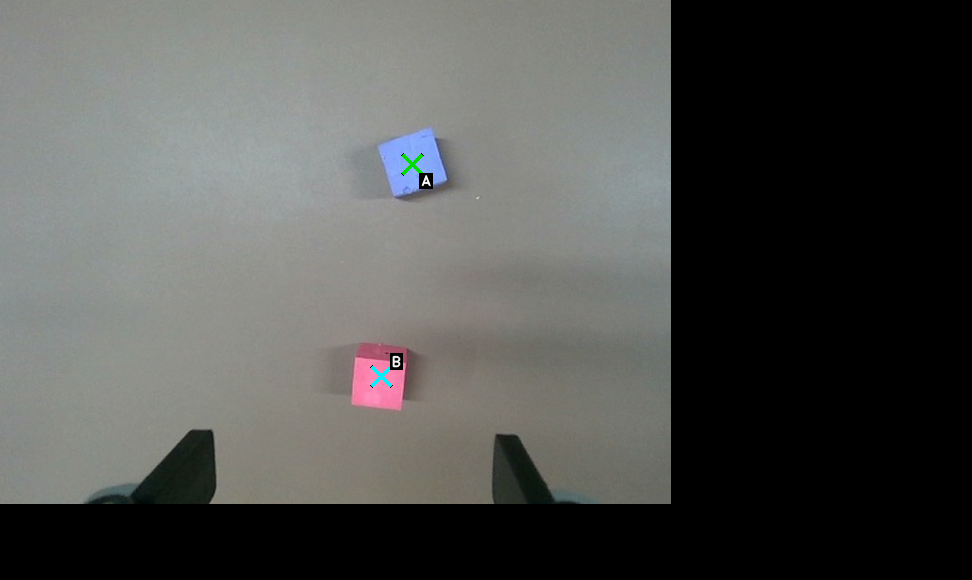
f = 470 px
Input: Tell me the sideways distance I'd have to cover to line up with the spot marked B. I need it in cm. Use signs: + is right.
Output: +0.6
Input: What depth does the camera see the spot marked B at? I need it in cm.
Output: 55.0
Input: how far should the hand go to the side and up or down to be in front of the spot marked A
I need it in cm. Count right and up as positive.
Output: (+4.0, +15.9)
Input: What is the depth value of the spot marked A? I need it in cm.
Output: 51.2
